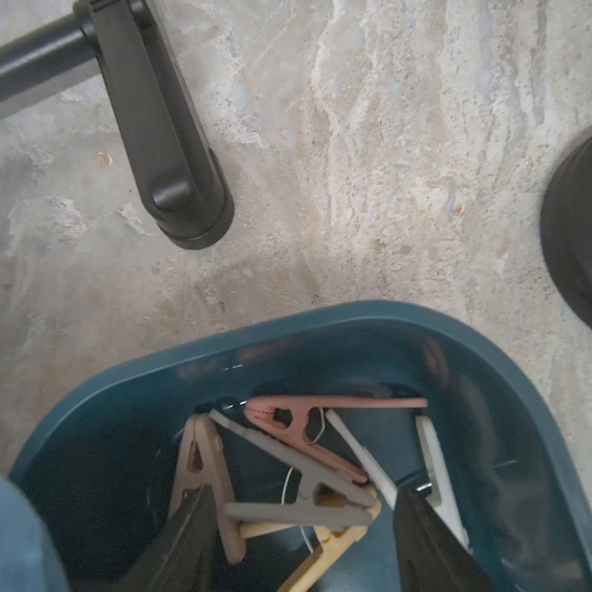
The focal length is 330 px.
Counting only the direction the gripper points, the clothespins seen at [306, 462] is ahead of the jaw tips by 0.034 m.
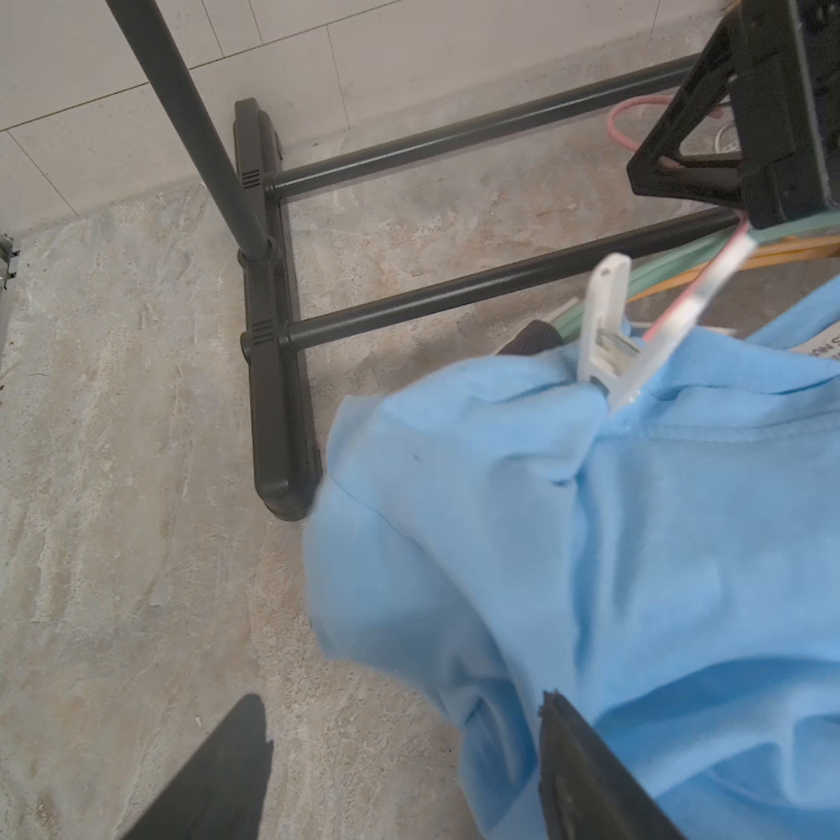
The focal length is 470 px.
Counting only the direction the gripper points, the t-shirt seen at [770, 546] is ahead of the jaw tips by 0.059 m.
